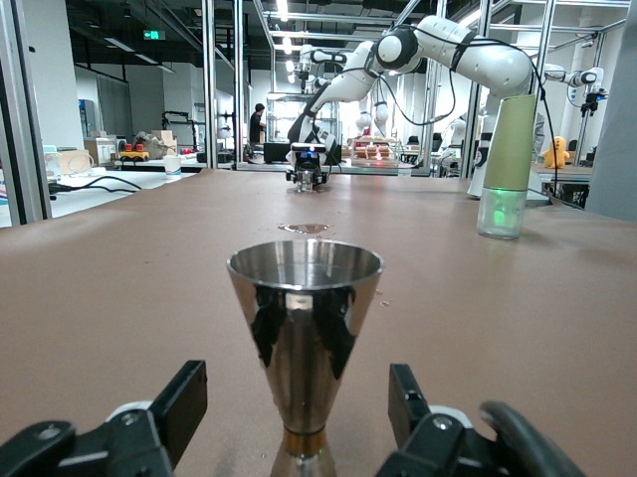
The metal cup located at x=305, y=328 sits 7.3 centimeters from the gripper's fingertips.
